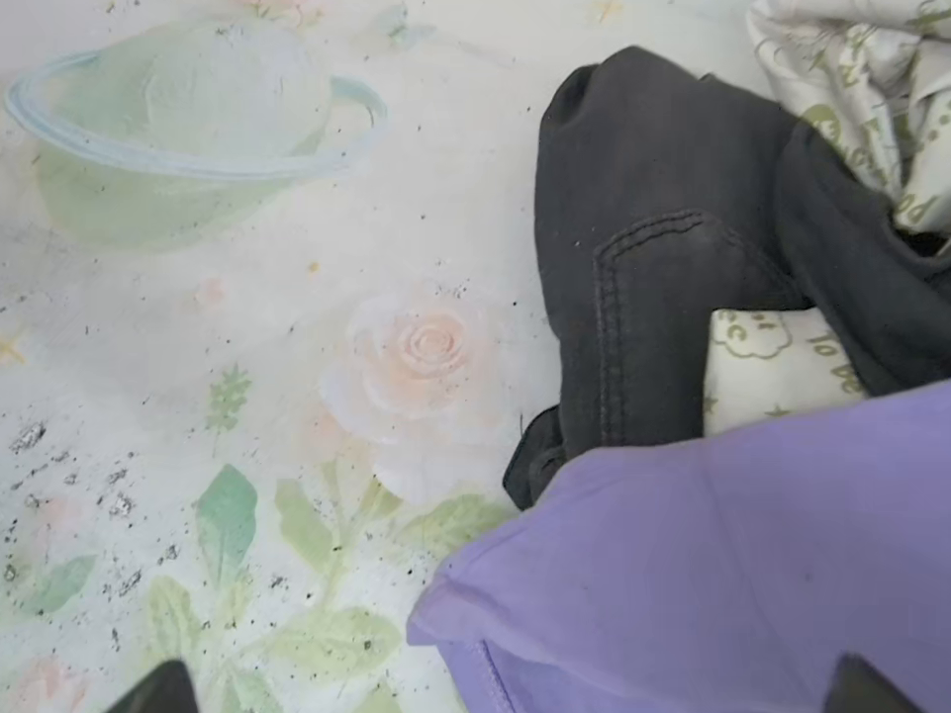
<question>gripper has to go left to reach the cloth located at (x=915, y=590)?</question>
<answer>Nope.</answer>
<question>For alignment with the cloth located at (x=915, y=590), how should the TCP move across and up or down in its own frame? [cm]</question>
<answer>right 11.0, down 5.4</answer>
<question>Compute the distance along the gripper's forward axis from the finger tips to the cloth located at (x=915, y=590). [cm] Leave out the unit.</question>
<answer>6.4</answer>
